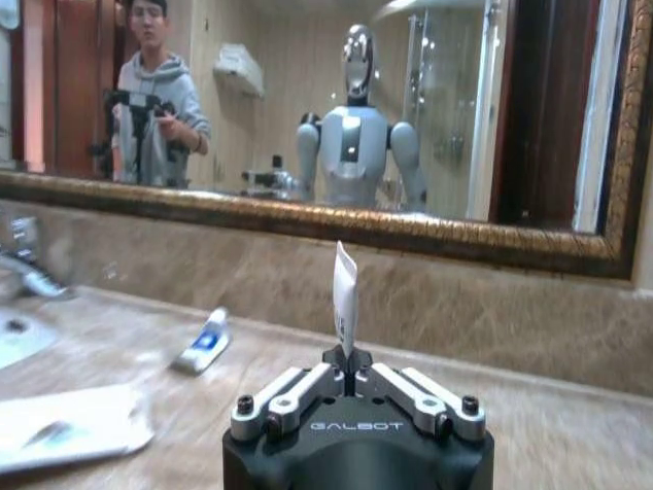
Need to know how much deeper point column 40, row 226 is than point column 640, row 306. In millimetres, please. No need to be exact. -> The range offset of point column 40, row 226 beyond point column 640, row 306 is 249 mm.
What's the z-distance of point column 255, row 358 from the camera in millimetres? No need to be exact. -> Measured from the camera, point column 255, row 358 is 507 mm away.
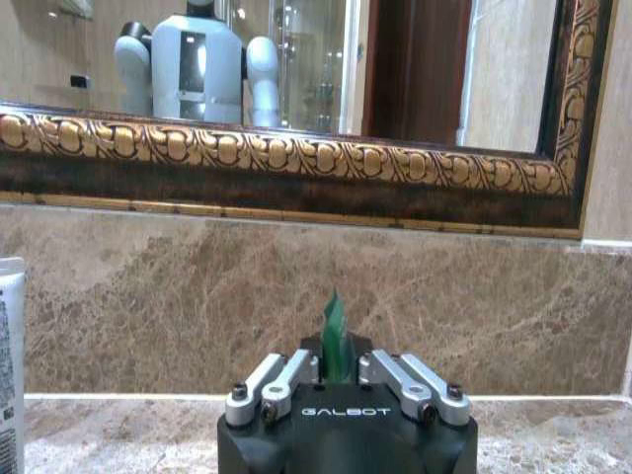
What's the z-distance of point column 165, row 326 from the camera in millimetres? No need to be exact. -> Measured from the camera, point column 165, row 326 is 279 mm away.
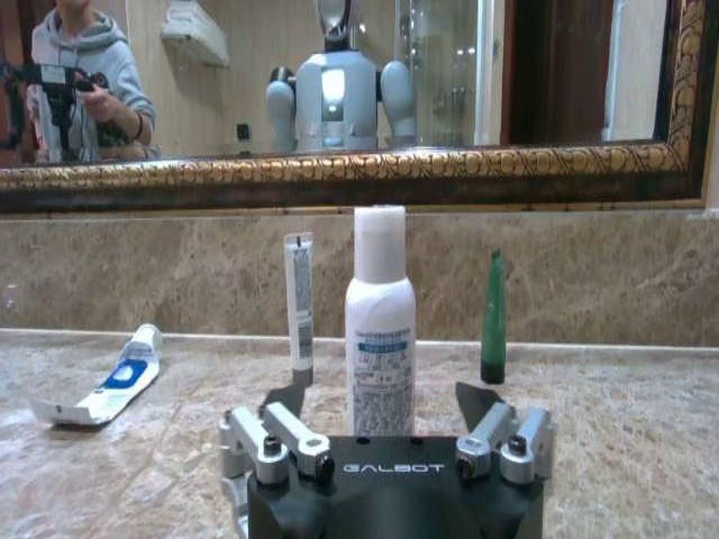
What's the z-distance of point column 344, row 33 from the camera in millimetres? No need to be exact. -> Measured from the camera, point column 344, row 33 is 1216 mm away.
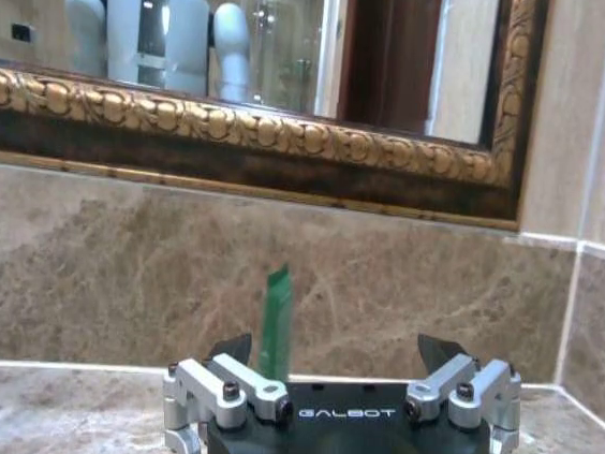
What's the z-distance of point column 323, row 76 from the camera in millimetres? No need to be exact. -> Measured from the camera, point column 323, row 76 is 1887 mm away.
